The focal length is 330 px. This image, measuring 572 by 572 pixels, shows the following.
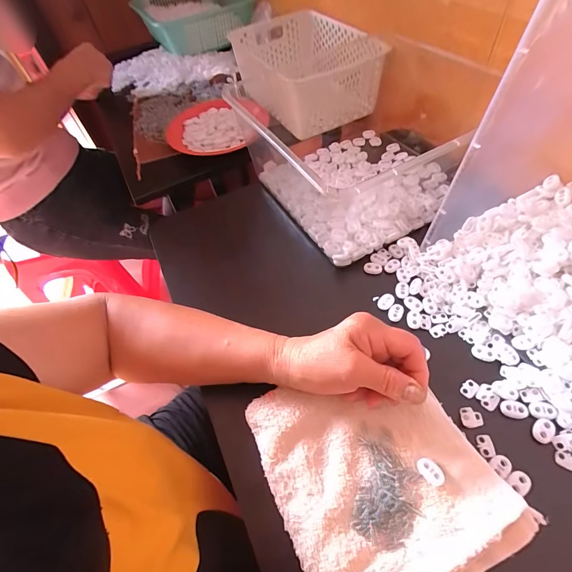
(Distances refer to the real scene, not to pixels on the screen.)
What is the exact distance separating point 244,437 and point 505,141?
1.739 ft

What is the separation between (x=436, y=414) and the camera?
309 mm

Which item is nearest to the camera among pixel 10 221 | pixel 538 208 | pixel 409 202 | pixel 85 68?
pixel 538 208

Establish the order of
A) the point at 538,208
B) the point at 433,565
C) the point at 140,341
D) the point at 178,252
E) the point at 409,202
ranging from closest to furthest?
the point at 433,565 < the point at 140,341 < the point at 538,208 < the point at 409,202 < the point at 178,252

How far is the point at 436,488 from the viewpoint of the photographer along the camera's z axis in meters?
0.275

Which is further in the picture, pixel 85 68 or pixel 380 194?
pixel 85 68

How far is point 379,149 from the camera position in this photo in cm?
58.1

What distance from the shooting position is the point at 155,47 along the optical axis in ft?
3.076

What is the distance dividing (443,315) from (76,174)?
2.900ft

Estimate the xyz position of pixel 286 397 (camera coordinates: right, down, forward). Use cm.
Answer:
(0.0, 10.8, 32.3)

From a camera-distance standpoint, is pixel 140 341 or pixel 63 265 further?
pixel 63 265

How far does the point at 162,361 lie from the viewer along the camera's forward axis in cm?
33.4

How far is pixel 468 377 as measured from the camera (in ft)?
1.111

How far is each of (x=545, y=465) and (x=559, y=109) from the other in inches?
12.99

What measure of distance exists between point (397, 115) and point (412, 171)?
0.750 ft

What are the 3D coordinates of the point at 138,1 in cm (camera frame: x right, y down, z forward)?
(-41.6, -80.0, 93.9)

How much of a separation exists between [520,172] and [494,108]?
0.109m

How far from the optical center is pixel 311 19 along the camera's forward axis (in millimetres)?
750

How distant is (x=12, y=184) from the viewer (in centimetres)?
72.1

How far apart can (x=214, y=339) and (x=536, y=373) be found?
1.028 ft

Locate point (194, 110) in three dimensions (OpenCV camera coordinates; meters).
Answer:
(-0.188, -0.361, 0.686)

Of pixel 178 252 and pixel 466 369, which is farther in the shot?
pixel 178 252

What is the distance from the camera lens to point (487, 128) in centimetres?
31.3
